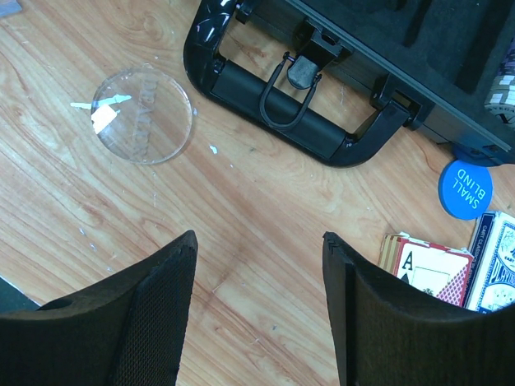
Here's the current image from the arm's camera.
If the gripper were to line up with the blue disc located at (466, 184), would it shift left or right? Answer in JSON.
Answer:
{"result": "right"}
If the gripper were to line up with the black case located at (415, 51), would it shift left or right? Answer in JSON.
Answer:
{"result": "right"}
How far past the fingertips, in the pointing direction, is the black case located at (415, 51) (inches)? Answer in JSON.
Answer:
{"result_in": 4.8}
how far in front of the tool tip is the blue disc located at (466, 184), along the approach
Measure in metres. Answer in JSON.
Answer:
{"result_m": 0.107}
